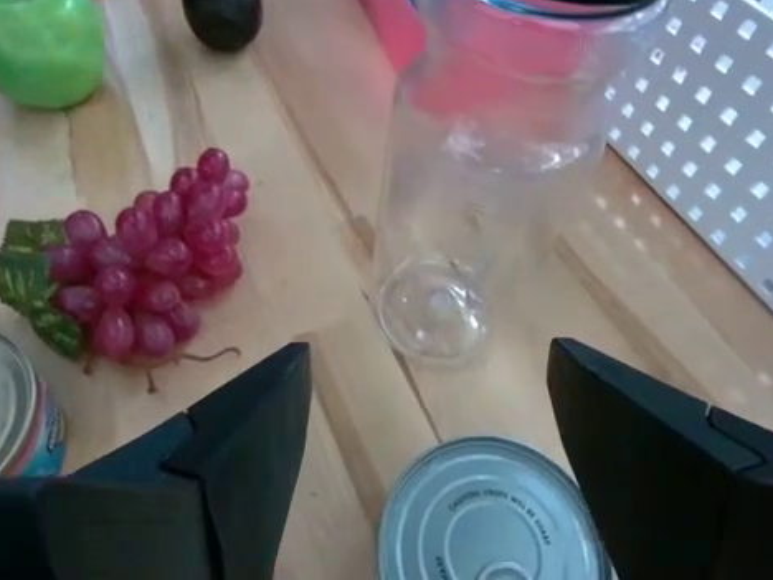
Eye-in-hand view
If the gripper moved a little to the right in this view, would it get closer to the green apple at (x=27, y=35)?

No

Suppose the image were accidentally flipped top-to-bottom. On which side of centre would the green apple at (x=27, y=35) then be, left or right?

Left

